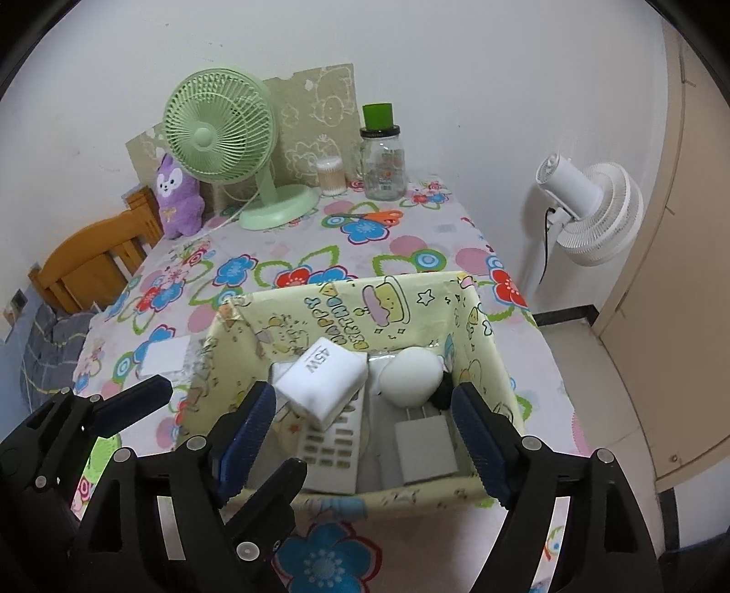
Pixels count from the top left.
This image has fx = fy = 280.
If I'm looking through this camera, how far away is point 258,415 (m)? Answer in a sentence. Along the camera's viewing axis, point 258,415 is 0.093 m out.
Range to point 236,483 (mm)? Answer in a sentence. The distance between the lens and point 236,483 is 67 mm.
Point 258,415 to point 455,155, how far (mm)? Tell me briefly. Straight-line distance, point 258,415 to point 455,155: 689 mm.
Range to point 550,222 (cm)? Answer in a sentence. The camera is separated from point 550,222 by 54.6 cm.
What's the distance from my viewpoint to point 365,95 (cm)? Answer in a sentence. The z-distance from the camera to point 365,95 is 47.0 cm.
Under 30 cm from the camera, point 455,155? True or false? False
